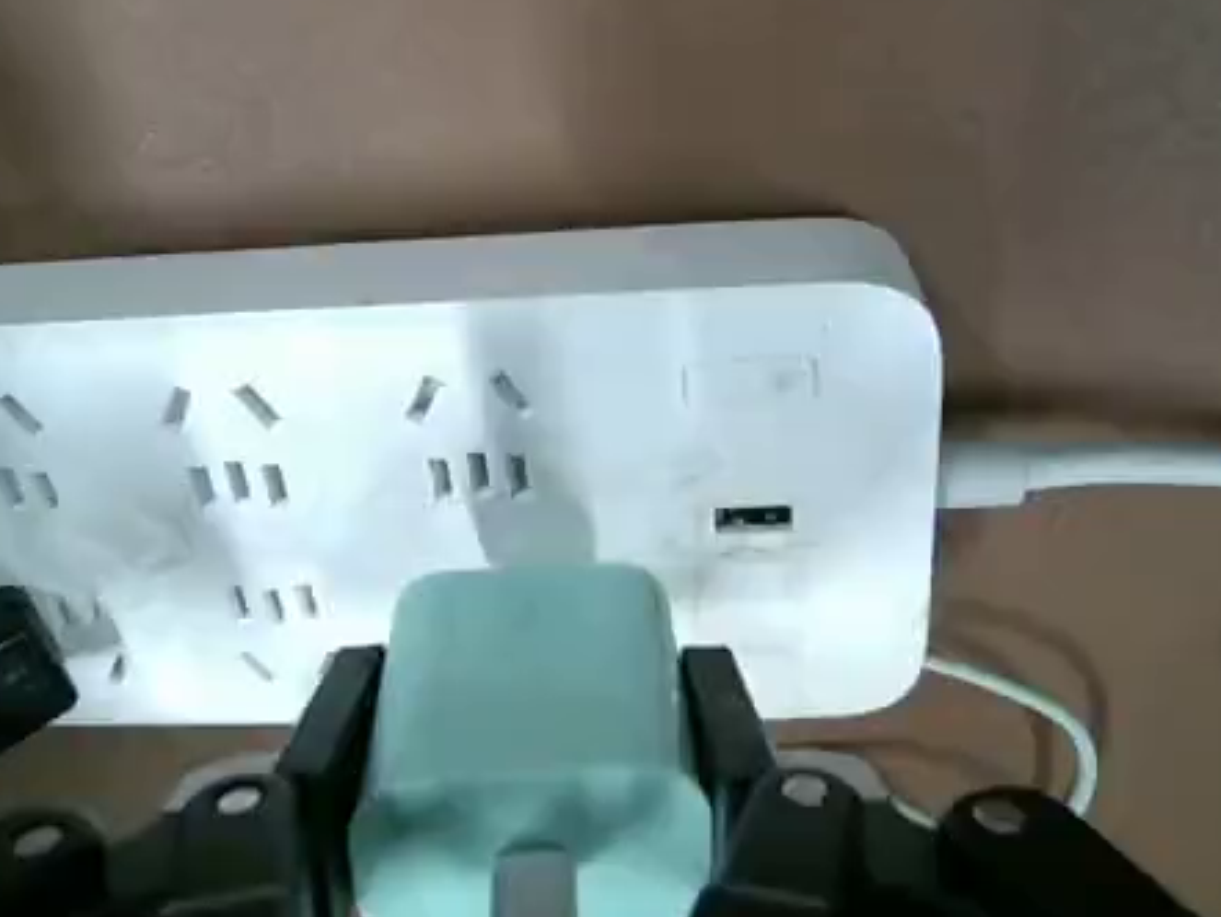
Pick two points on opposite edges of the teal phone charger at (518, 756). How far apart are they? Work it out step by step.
Real size ~ 3.8 cm
Endpoints: (364, 768), (690, 744)
Apparent size = sqrt((690 - 364)**2 + (768 - 744)**2) = 327 px
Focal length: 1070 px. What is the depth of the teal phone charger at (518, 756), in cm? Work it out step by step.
Distance = focal length * real size / apparent size = 1070 * 3.8 / 327 = 12.4 cm
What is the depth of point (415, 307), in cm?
16.1
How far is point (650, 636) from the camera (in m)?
0.141
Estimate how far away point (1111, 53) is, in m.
0.167
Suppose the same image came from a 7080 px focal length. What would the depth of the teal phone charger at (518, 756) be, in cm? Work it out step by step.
Distance = focal length * real size / apparent size = 7080 * 3.8 / 327 = 82.3 cm
